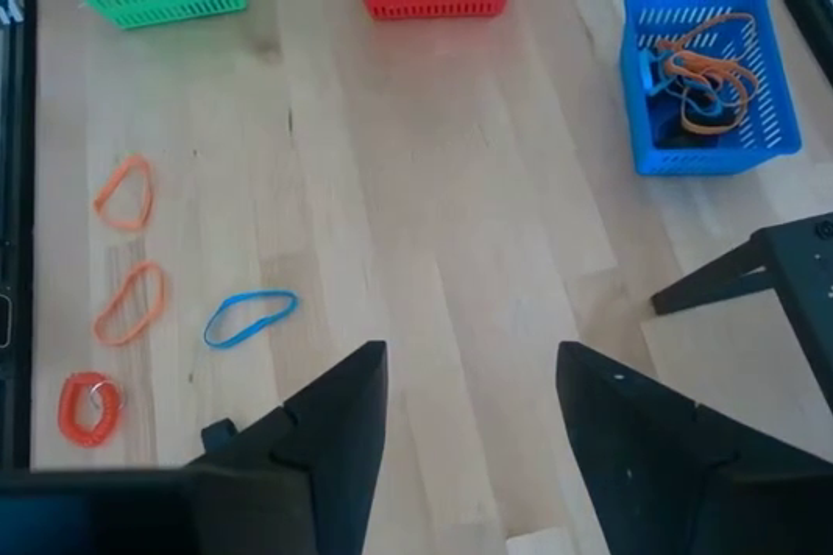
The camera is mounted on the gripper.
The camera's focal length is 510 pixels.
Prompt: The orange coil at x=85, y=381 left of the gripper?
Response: Yes

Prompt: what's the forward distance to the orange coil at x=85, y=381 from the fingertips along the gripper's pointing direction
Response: Around 23.4 cm

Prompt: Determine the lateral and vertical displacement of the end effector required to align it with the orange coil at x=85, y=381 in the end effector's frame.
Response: 27.6 cm to the left, 15.4 cm down

